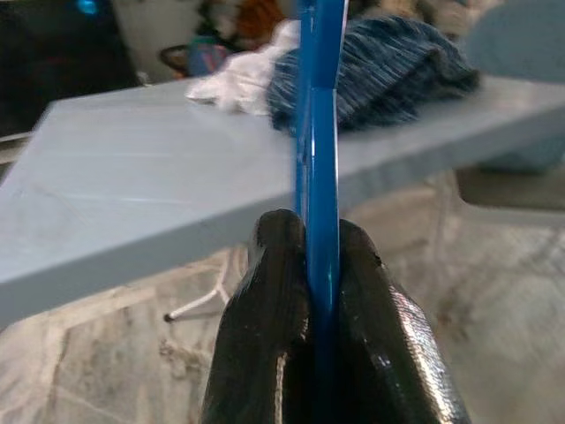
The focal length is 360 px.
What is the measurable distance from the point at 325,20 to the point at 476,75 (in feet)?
1.603

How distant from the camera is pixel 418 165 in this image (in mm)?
384

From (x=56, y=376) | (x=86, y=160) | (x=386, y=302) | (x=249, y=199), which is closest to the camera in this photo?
(x=386, y=302)

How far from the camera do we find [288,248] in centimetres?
7.3

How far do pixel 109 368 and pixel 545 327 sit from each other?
1268 millimetres

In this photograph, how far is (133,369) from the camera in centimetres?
99.9

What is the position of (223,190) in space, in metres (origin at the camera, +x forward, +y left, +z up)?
(0.349, 0.060, 0.021)

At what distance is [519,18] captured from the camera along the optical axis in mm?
927

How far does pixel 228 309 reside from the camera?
65mm

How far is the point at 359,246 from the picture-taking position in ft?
0.246

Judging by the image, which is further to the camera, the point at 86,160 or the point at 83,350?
the point at 83,350

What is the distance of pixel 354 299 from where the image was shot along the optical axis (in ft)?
0.208

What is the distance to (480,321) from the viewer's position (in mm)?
1062

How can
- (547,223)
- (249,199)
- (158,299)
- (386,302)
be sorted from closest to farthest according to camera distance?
(386,302) → (249,199) → (547,223) → (158,299)

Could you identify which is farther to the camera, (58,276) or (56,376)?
(56,376)

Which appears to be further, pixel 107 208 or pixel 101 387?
pixel 101 387

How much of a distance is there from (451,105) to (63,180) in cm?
51.3

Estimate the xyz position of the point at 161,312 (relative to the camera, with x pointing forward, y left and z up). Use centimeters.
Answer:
(117.2, 41.0, -33.2)

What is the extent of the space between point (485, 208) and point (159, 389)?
0.955 meters

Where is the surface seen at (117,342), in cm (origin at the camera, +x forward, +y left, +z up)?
(108.2, 51.2, -39.9)

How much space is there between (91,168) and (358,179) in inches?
12.78

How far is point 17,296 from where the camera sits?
25.1 centimetres
